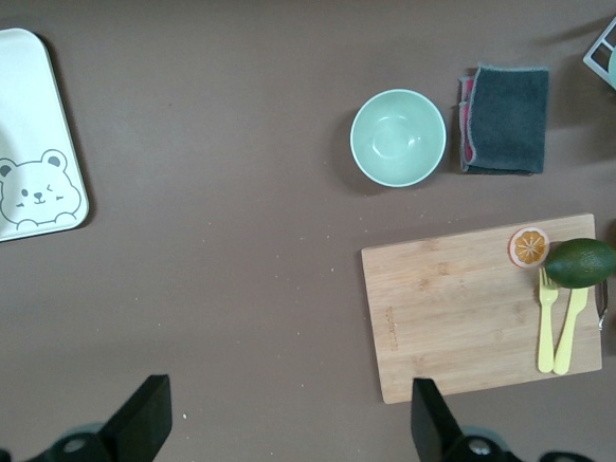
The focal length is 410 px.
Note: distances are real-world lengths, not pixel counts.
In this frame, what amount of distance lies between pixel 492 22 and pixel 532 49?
6.5 cm

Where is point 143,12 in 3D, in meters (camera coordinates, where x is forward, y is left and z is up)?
(0.549, 0.217, 0.289)

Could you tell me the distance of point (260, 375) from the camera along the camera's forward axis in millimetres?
614

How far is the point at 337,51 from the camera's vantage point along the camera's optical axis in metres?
0.548

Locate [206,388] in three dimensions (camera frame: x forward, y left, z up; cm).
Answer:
(61.9, 15.3, -23.9)

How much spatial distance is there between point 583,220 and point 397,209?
26.1cm

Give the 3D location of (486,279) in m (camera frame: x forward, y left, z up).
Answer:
(0.569, -0.253, -0.069)

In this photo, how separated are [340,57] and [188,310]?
1.359ft

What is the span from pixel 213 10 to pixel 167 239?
1.037 feet

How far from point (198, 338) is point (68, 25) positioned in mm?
463

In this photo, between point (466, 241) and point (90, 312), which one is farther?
point (90, 312)

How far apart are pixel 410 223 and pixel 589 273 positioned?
0.235 m

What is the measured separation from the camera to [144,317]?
0.607 metres

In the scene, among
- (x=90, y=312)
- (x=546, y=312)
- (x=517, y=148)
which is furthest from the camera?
(x=90, y=312)

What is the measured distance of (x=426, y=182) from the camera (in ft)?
1.860

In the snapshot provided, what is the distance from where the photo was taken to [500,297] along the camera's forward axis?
572 millimetres

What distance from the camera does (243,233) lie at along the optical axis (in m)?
0.585

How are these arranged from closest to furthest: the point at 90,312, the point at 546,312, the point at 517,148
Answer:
1. the point at 517,148
2. the point at 546,312
3. the point at 90,312

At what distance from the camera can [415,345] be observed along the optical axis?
585mm

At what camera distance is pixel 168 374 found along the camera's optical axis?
0.618 metres

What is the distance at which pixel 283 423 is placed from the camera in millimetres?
624

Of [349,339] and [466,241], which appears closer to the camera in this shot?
[466,241]

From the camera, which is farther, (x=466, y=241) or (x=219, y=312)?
(x=219, y=312)
